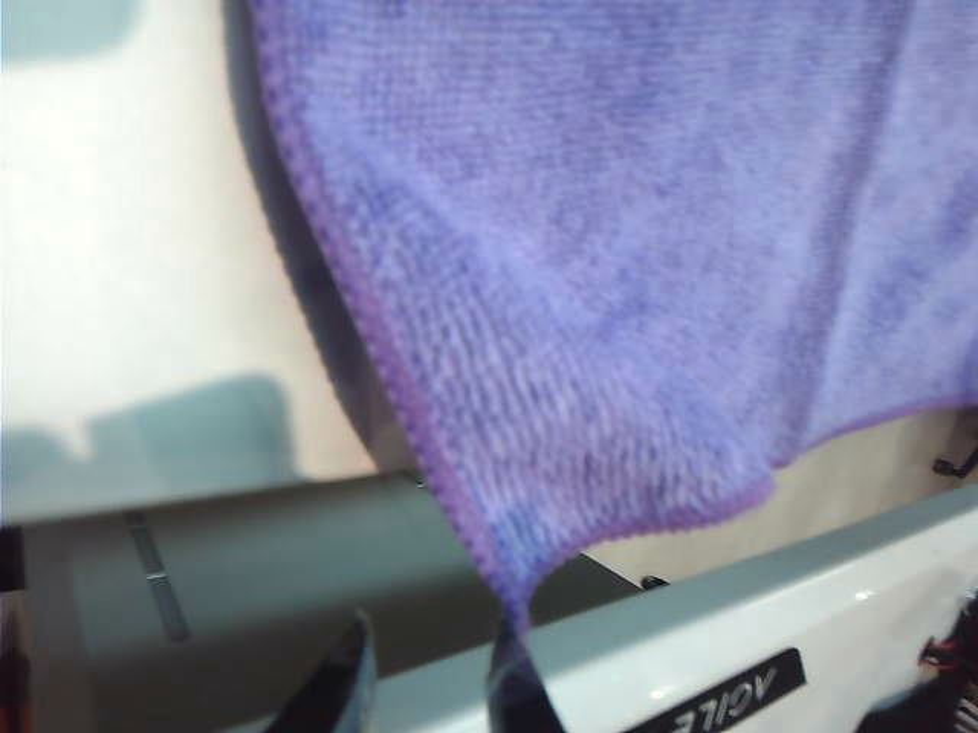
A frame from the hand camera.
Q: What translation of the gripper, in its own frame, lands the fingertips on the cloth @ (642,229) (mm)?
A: 35 to the right; 39 up; 63 forward
